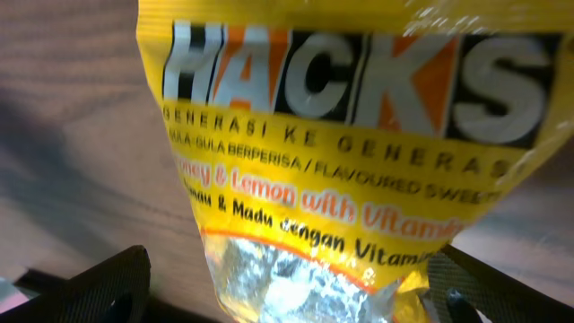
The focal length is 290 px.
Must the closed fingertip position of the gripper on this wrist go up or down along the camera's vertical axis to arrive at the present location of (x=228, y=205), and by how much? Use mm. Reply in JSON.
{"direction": "up", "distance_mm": 23}

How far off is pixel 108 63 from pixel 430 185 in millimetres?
119

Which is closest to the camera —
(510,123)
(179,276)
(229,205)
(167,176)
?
(510,123)

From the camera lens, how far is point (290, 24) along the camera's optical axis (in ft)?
0.202

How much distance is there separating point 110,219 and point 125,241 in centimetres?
2.2

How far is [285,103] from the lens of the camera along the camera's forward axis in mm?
64

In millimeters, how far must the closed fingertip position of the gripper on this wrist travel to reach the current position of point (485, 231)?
68

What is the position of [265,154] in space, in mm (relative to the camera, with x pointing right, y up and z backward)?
(-4, 1, -68)

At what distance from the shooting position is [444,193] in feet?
0.198

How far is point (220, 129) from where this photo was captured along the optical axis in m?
0.071

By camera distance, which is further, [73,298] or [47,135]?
[47,135]

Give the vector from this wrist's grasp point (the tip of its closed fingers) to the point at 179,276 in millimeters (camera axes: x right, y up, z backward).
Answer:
(-73, -47, -108)

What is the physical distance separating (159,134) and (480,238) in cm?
12.9

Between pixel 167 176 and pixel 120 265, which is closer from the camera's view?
pixel 120 265

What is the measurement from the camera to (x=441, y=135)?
5.7 centimetres

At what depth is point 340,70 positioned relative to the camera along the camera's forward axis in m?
0.059

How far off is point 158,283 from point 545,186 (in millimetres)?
240

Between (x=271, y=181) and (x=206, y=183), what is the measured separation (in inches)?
0.78

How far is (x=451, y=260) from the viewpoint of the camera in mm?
79

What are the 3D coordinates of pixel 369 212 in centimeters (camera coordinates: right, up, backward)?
(1.9, -1.2, -6.6)

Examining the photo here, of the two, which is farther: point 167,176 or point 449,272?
point 167,176

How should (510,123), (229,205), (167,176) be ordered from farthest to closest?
(167,176) → (229,205) → (510,123)

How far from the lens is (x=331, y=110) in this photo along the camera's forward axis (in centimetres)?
6.1

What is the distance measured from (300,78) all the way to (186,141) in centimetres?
3.5

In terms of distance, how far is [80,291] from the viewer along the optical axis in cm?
6.7

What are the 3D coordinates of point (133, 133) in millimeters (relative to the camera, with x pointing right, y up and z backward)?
(-68, 12, -130)

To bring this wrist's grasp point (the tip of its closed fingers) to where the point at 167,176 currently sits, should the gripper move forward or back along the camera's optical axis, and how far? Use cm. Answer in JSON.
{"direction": "forward", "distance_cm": 4.5}
